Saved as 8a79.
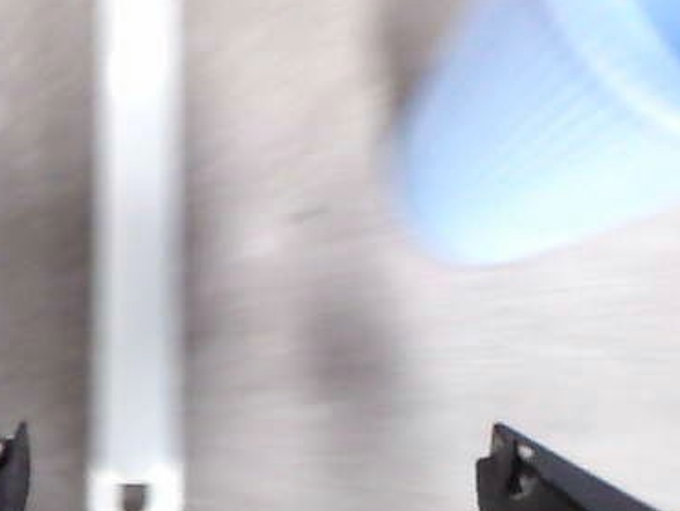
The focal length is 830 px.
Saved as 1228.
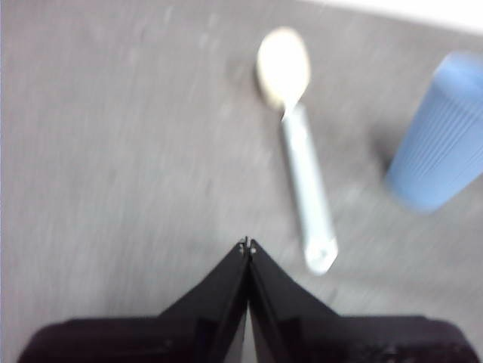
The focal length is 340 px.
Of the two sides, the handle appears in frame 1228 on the right.
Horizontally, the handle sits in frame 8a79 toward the left.
